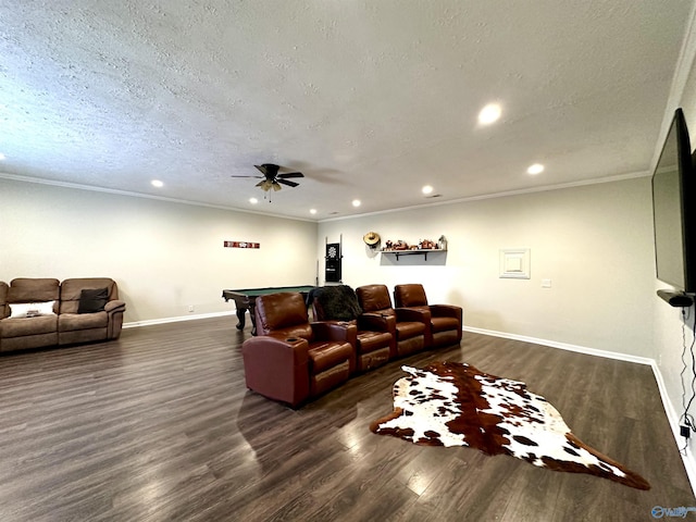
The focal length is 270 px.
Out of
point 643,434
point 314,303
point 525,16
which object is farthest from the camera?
point 314,303

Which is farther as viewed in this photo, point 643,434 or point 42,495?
point 643,434

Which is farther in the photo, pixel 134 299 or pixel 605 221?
pixel 134 299

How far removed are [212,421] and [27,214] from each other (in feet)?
18.2

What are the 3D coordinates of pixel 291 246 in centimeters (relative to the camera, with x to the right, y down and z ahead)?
(-178, -47, 861)

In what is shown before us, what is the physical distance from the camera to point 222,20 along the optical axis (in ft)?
5.30

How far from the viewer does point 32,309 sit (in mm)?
4387

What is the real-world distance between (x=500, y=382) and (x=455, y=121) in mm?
2965

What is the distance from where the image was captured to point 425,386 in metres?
3.07

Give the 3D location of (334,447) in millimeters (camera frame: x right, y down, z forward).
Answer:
(-103, 1409, 2049)

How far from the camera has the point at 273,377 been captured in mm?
2729

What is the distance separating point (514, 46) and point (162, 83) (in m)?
2.65

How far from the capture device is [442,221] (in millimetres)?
6238

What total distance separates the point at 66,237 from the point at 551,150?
8.12 meters

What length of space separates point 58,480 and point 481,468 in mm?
2738

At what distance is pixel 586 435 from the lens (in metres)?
2.21

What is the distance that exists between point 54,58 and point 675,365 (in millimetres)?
5604

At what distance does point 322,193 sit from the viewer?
18.5 feet

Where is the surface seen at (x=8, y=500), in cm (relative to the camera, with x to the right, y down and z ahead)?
(-194, 137, 155)

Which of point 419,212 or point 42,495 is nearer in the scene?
point 42,495

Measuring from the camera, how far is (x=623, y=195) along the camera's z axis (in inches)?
164

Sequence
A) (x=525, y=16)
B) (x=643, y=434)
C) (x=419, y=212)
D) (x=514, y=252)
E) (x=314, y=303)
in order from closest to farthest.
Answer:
(x=525, y=16) < (x=643, y=434) < (x=314, y=303) < (x=514, y=252) < (x=419, y=212)

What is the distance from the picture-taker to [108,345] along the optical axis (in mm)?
4543
